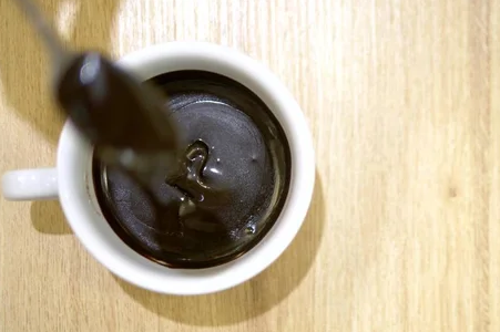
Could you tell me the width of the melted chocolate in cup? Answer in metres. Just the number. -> 0.075
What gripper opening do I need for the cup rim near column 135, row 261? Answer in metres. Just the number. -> 0.090
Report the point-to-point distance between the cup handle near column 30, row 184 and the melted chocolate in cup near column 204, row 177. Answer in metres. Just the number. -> 0.064
